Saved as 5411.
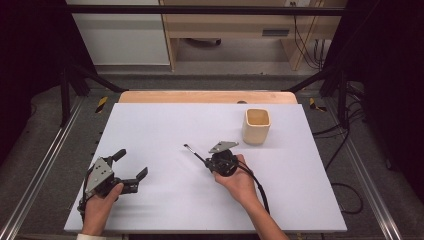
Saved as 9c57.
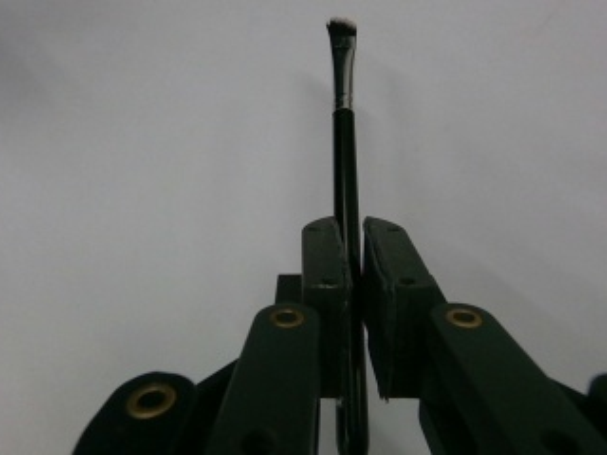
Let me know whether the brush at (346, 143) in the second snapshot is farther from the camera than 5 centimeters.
Yes.
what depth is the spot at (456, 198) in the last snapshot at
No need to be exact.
15 centimeters.
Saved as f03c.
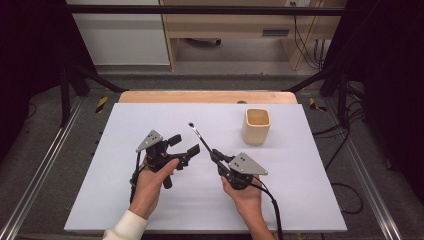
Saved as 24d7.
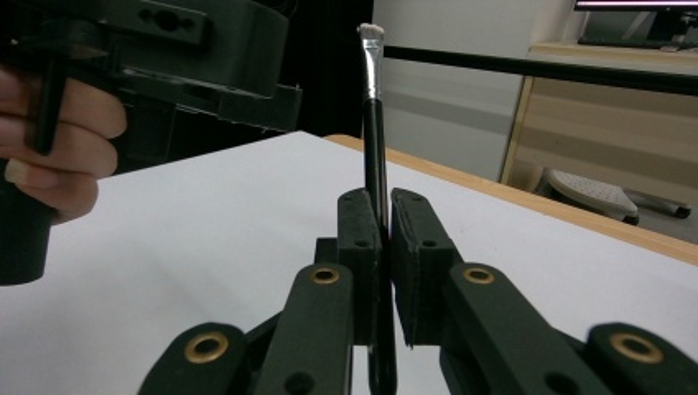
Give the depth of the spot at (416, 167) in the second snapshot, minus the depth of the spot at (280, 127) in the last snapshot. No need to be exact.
-3 centimeters.
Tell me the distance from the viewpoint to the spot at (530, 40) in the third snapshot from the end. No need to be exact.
19 centimeters.
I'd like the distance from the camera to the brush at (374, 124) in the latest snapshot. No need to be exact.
11 centimeters.
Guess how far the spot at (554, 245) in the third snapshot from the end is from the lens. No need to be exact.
14 centimeters.
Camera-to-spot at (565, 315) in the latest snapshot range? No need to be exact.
25 centimeters.
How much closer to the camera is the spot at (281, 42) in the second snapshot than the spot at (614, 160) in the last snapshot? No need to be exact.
98 centimeters.
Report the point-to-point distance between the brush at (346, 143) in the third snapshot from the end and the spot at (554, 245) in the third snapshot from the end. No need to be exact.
8 centimeters.
